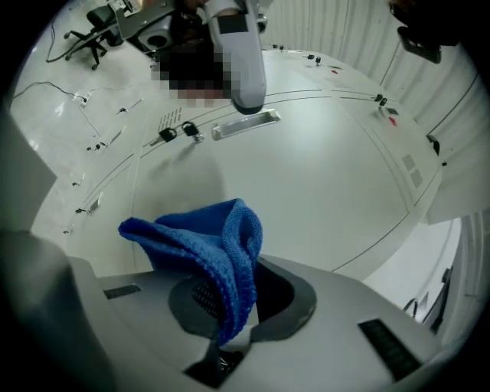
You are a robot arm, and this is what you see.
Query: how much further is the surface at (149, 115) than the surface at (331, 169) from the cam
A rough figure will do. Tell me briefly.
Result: Roughly 5 in.
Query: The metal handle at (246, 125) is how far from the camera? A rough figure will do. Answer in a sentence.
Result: I'd say 6 in.
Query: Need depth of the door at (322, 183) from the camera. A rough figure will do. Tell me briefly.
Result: Close to 5 in.
